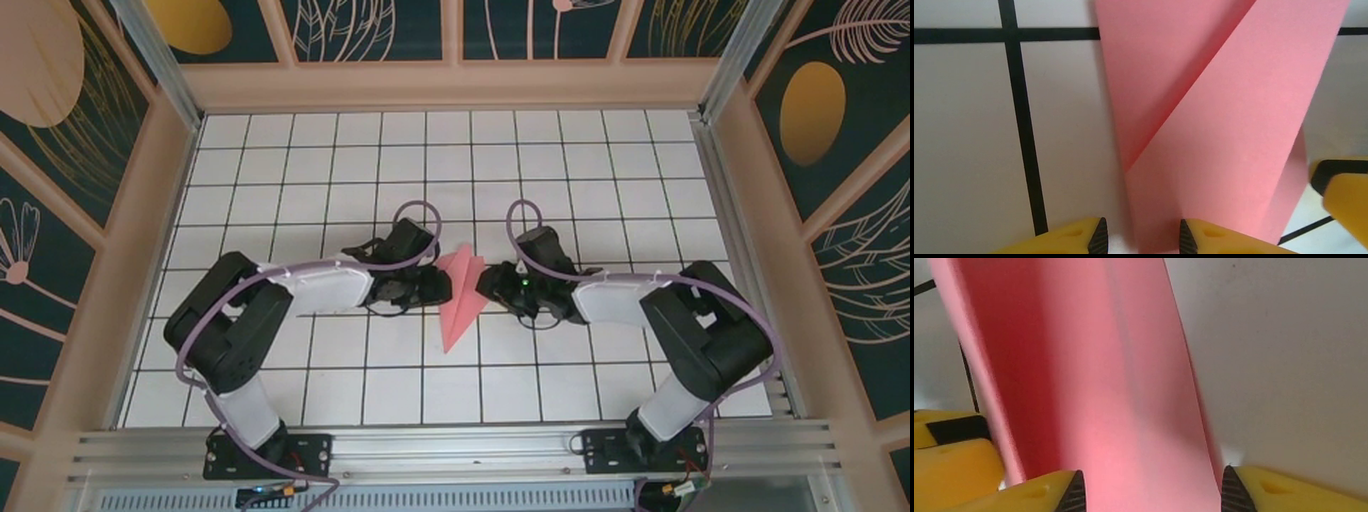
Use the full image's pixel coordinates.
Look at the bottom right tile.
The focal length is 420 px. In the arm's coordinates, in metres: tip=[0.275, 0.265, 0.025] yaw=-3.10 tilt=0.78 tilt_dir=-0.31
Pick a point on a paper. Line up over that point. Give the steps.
Paper: pixel (1081, 362)
Spot straight below the gripper: (1192, 465)
Error right in the image ≈ -0.039 m
Error up in the image ≈ 0.020 m
Image right, in the arm's axes = (cos(yaw), sin(yaw)) = (cos(-3.10), sin(-3.10)) = (-0.999, -0.042)
Image up, in the arm's axes = (-sin(yaw), cos(yaw)) = (0.042, -0.999)
Move = error right * image right + error up * image up = -0.039 * (-0.999, -0.042) + 0.020 * (0.042, -0.999) = (0.040, -0.018) m
New position = tip + move = (0.275, 0.265) + (0.040, -0.018) = (0.315, 0.247) m
Distance to move = sqrt(0.040^2 + (-0.018)^2) = 0.044 m
Lined up to begin with (within 0.02 m)? 0.044 >= 0.02, so no
